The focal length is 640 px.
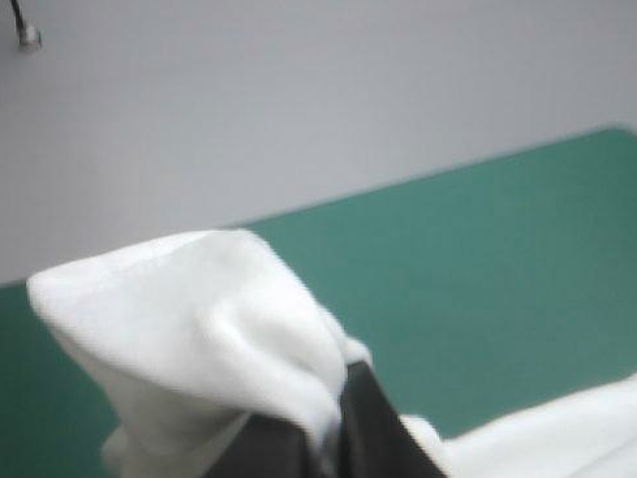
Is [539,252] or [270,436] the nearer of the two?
[270,436]

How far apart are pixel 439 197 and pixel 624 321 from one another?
10.21 inches

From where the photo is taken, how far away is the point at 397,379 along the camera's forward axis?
641 mm

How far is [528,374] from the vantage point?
651 mm

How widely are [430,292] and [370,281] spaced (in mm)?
68

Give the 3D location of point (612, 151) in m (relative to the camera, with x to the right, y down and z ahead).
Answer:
(0.412, -0.122, 0.906)

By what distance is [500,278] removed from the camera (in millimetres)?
738

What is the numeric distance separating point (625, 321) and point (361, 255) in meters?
0.296

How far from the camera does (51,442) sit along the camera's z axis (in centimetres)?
58.5

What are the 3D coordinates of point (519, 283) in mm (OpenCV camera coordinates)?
(228, 51, 734)

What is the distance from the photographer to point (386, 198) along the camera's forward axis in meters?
0.824

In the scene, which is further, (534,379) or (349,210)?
(349,210)

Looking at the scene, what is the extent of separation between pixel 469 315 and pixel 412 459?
0.638 m

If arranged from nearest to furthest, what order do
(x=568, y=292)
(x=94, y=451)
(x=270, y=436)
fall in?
(x=270, y=436) → (x=94, y=451) → (x=568, y=292)

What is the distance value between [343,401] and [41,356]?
619 millimetres

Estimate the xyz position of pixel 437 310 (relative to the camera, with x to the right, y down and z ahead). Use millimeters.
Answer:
(129, 78, 702)

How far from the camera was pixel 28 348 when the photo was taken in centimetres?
65.2

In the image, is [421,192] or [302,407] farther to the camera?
[421,192]

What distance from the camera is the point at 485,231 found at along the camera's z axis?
79.0cm

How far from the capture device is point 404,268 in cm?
74.2

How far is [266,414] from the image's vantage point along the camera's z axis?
95 mm

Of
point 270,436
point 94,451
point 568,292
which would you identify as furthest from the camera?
point 568,292

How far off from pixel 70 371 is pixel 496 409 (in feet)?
1.361
